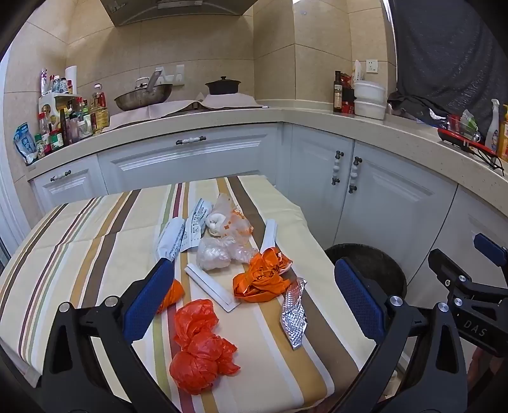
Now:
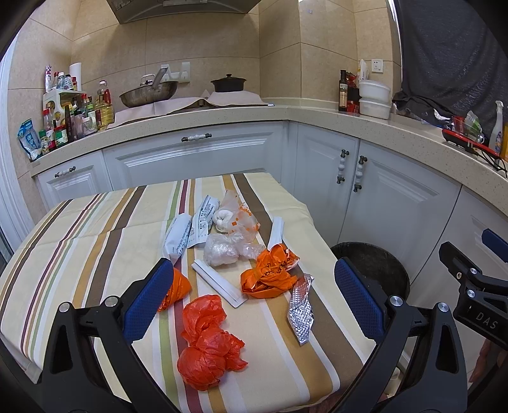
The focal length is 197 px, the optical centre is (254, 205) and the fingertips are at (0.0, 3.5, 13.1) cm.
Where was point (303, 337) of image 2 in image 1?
[296, 341]
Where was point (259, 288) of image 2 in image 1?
[251, 292]
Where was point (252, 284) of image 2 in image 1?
[244, 288]
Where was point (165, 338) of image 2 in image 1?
[159, 342]
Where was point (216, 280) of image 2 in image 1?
[209, 284]
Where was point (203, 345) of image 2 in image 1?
[194, 350]
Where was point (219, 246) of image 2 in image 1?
[212, 250]
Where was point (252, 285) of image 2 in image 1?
[244, 289]
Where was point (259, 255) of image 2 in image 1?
[252, 258]
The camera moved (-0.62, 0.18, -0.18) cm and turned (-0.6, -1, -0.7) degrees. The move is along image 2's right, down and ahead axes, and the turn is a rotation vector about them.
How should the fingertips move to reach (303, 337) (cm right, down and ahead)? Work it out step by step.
Match in image 1: (296, 341)
Lens distortion: too large to triangulate
Depth ≈ 15.8 cm
Right of the camera ≈ 4.8 cm
Down from the camera ≈ 13.0 cm
From the fingertips = (right, down, depth) - fingertips = (4.8, 13.0, 15.8) - (0.0, 3.5, 13.1) = (4.8, 9.5, 2.7) cm
Between the fingers? no
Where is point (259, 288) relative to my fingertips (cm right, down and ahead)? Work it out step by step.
Match in image 1: (251, 292)
Lens distortion: small
Corrected for the turn = (251, 292) rotated by (0.6, 1, 0.7) degrees = (253, 290)
Disparity in x = 253 - 259 = -6 px, too small to triangulate
Depth ≈ 20.2 cm
Right of the camera ≈ 0.5 cm
Down from the camera ≈ 9.1 cm
From the fingertips = (right, down, depth) - fingertips = (0.5, 9.1, 20.2) - (0.0, 3.5, 13.1) = (0.5, 5.6, 7.1) cm
Between the fingers? no
